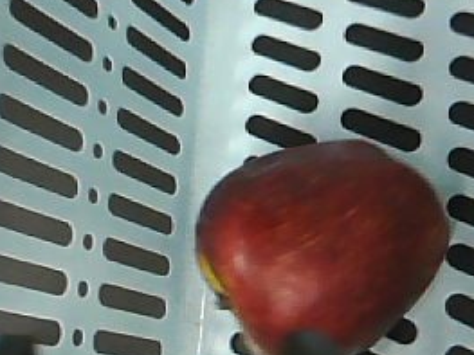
the red apple near <323, 236>_width:
7.7cm.
